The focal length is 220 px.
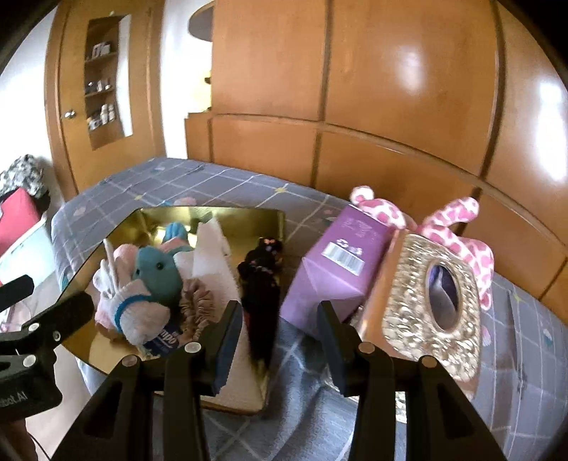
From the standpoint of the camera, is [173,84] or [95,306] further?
[173,84]

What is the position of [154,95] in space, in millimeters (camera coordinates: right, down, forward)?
(-1101, -1206, 1379)

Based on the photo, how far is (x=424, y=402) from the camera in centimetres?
4.2

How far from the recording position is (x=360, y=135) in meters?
0.430

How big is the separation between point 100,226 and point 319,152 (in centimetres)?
55.2

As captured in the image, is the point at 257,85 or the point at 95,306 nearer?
the point at 95,306

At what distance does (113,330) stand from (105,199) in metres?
0.509

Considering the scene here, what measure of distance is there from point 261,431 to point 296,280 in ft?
0.481

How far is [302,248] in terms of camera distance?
342mm

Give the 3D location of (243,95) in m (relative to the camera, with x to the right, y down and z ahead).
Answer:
(-0.113, -0.390, 0.532)

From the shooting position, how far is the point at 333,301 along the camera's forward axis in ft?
0.568

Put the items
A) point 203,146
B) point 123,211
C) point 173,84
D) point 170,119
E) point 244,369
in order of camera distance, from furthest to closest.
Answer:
point 170,119 → point 173,84 → point 203,146 → point 123,211 → point 244,369

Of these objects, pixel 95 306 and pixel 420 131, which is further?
pixel 420 131

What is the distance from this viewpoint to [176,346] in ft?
0.546

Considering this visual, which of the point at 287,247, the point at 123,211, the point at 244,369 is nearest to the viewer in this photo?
the point at 244,369

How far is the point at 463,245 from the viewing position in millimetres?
196

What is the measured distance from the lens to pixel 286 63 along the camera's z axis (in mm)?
422

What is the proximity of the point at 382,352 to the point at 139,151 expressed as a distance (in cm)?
208.0

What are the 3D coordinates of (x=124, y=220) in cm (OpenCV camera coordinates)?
(-27.7, -2.3, 30.8)

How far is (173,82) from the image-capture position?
129.8cm

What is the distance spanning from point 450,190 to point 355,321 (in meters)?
0.397

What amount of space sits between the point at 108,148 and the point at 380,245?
193.5 cm

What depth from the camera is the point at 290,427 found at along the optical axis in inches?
5.22
